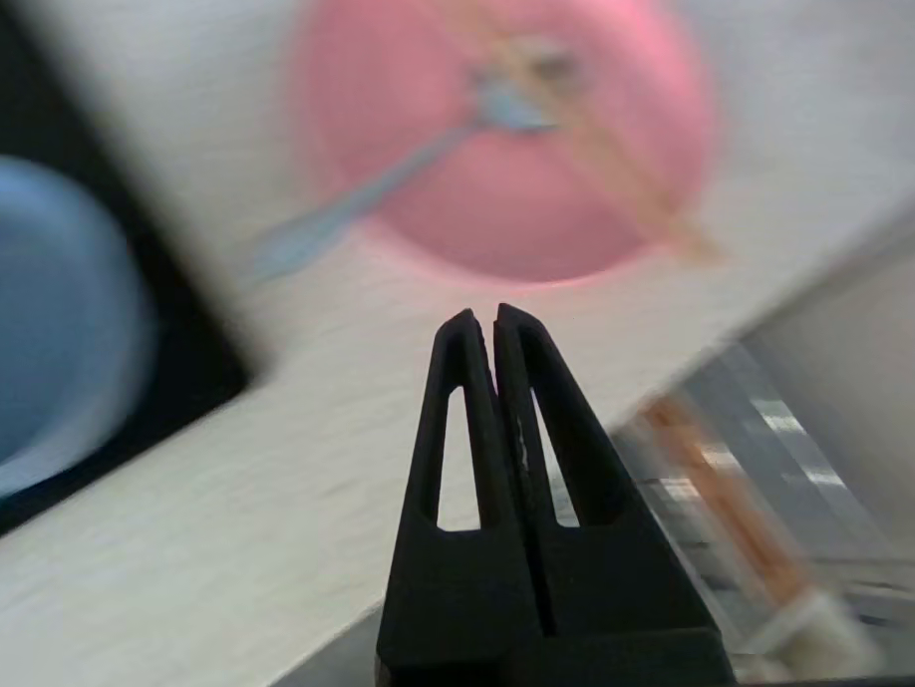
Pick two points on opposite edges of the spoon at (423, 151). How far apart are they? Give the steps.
Physical size ≈ 14.7 cm
Opposite edges: (259, 243), (522, 96)
Apparent size = √((522 - 259)² + (243 - 96)²) = 301 px
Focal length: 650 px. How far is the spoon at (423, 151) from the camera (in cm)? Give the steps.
Distance from the camera = focal length · physical size / apparent size = 650 · 14.7 / 301 = 31.7 cm
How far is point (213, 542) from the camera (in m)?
0.256
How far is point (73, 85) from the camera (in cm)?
30.2
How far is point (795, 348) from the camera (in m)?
0.714
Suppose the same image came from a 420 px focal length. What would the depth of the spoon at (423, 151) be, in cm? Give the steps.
Distance from the camera = focal length · physical size / apparent size = 420 · 14.7 / 301 = 20.5 cm
